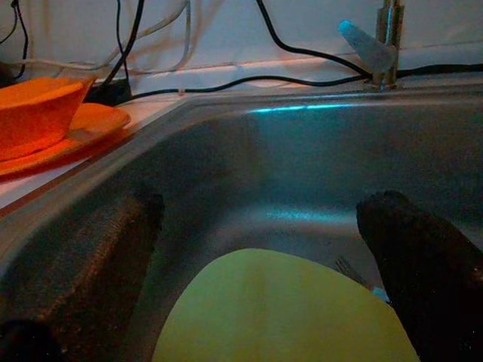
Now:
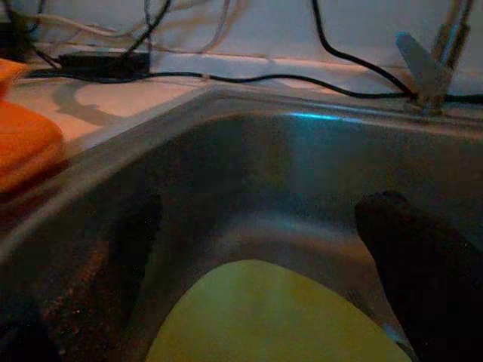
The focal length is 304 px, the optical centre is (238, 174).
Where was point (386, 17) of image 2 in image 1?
[331, 11]
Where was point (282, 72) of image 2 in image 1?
[249, 75]
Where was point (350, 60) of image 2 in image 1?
[307, 54]
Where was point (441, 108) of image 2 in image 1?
[395, 83]
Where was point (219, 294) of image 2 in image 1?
[218, 282]
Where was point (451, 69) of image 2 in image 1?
[395, 47]
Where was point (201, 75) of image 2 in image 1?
[177, 90]
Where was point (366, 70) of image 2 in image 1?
[324, 61]
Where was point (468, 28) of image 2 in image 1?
[402, 7]
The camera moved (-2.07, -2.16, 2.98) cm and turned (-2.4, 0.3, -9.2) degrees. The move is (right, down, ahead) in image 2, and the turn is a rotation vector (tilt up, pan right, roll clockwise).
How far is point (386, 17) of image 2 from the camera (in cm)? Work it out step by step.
Same point in image 1: (331, 11)
Lens distortion: small
Without the rotation = (331, 11) rotated by (2.4, -0.3, 9.2) degrees = (358, 12)
Shift in x = 358 − 386 = -28 px
Pixels from centre = 358 − 238 = 120 px
Depth = (focal length × move right − pixels from centre × move ahead) ÷ shift = (304 × (-2.07) − 120 × 2.98) ÷ (-28) = (-629.28 − 357.6) ÷ (-28) = -986.88 ÷ (-28) = 35.2 cm
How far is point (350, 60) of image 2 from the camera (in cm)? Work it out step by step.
Same point in image 1: (307, 54)
Lens distortion: small
Without the rotation = (307, 54) rotated by (2.4, -0.3, 9.2) degrees = (326, 52)
Shift in x = 326 − 350 = -24 px
Pixels from centre = 326 − 238 = 88 px
Depth = (focal length × move right − pixels from centre × move ahead) ÷ shift = (304 × (-2.07) − 88 × 2.98) ÷ (-24) = (-629.28 − 262.24) ÷ (-24) = -891.52 ÷ (-24) = 37.1 cm
